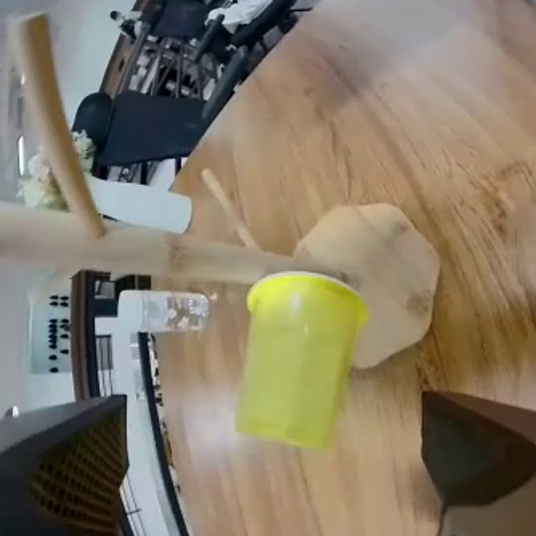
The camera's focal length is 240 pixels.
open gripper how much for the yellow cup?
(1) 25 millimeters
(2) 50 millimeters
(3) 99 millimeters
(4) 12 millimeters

(2) 50 millimeters

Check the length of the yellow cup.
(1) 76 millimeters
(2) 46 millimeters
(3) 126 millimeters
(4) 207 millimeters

(1) 76 millimeters

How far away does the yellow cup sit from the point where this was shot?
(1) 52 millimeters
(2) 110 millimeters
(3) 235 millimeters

(2) 110 millimeters

